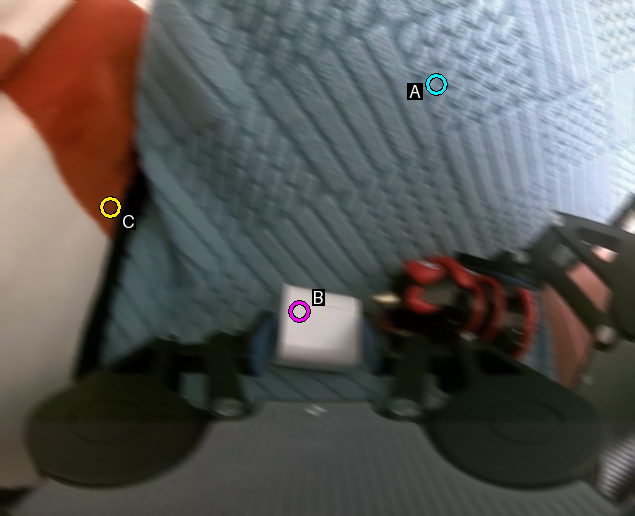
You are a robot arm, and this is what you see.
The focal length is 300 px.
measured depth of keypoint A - 10.6 centimetres
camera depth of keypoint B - 13.7 centimetres
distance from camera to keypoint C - 10.8 centimetres
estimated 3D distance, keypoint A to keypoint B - 11.8 centimetres
